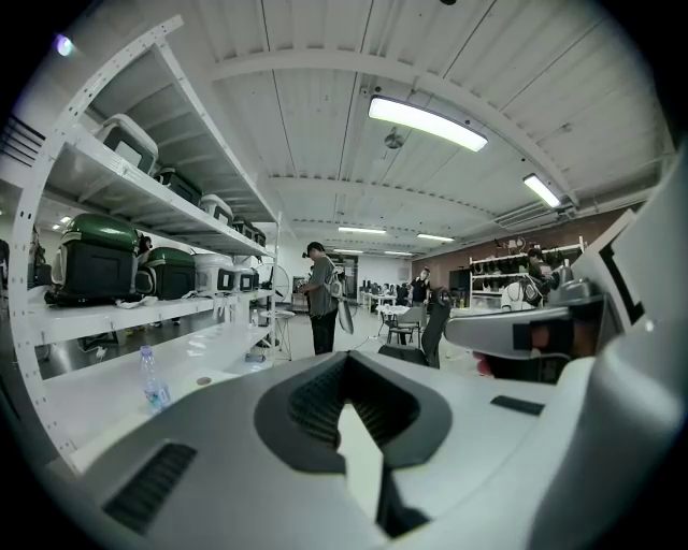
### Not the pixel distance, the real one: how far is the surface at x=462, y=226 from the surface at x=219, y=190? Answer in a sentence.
The distance from the surface at x=462, y=226 to the surface at x=219, y=190 is 501.3 centimetres.

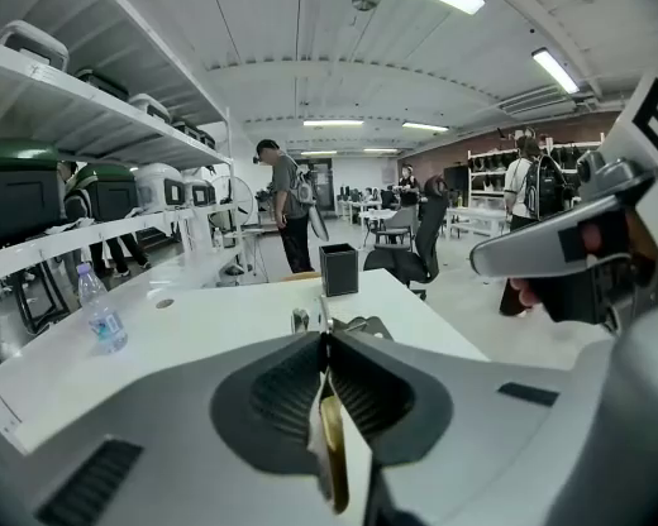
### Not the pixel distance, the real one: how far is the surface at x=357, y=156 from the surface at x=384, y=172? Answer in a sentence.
The distance from the surface at x=357, y=156 to the surface at x=384, y=172 is 82.9 centimetres.

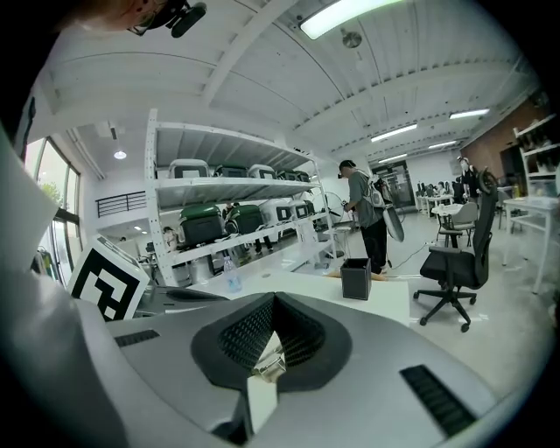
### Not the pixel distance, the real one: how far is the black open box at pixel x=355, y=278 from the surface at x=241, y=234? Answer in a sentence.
The distance from the black open box at pixel x=355, y=278 to the surface at x=241, y=234 is 83.7 centimetres.

